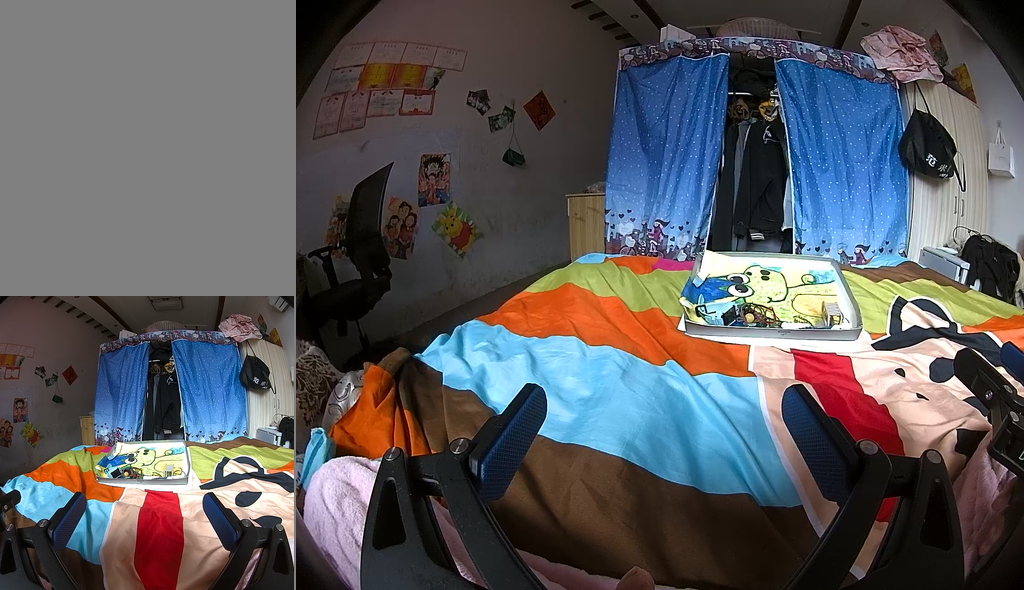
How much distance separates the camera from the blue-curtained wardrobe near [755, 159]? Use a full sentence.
From where the picture was taken, the blue-curtained wardrobe near [755, 159] is about 1169 millimeters away.
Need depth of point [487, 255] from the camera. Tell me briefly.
Point [487, 255] appears at a camera distance of 1851 millimeters.
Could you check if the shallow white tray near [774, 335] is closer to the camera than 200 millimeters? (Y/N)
N
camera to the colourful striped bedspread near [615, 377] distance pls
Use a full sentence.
From where the picture was taken, the colourful striped bedspread near [615, 377] is about 352 millimeters away.
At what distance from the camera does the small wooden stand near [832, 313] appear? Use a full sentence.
The camera is separated from the small wooden stand near [832, 313] by 432 millimeters.
